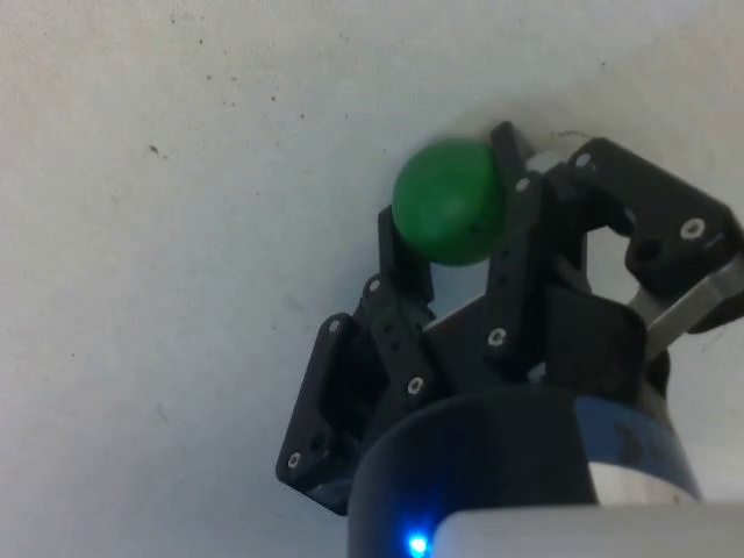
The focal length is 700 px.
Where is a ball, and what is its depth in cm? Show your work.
Location: (450, 204)
Endpoints: (448, 137), (448, 265)
Span in pixels = 265 - 137 = 128 px
Physical span ≈ 4.4 cm
Distance from the camera = focal length × physical span / span in pixels = 700 × 4.4 / 128 = 24.1 cm
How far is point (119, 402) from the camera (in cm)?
34.4
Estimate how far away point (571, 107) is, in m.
0.247
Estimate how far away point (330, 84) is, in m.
0.240
